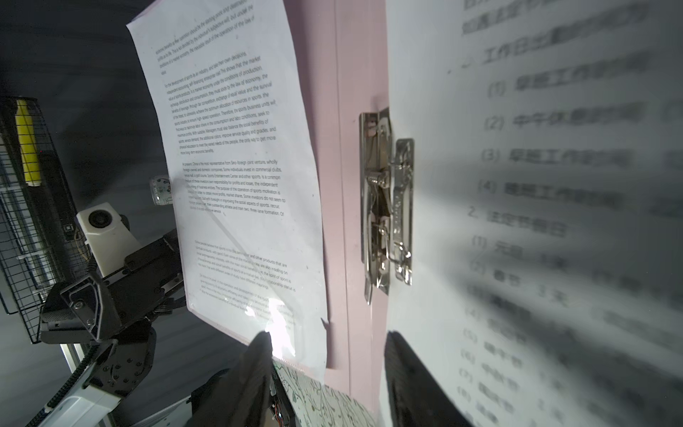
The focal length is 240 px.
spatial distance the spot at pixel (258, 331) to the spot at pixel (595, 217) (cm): 25.0
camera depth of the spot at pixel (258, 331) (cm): 23.7
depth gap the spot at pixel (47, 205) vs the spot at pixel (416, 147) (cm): 31.7
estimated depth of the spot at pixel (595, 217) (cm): 6.4
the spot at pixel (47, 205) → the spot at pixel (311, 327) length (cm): 54.3
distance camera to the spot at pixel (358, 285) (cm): 16.0
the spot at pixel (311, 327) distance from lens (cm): 19.9
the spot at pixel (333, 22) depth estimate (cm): 12.8
